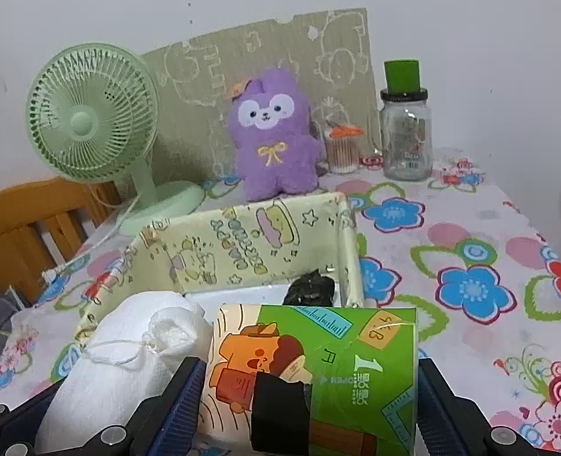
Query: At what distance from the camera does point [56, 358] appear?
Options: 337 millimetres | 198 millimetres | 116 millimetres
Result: 337 millimetres
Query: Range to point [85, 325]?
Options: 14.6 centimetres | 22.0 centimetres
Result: 22.0 centimetres
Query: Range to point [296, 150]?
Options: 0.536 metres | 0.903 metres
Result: 0.536 metres
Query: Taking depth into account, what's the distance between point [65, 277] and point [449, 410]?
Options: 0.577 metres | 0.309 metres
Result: 0.577 metres
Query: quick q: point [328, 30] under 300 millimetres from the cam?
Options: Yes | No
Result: No
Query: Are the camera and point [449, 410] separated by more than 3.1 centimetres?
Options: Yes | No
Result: Yes
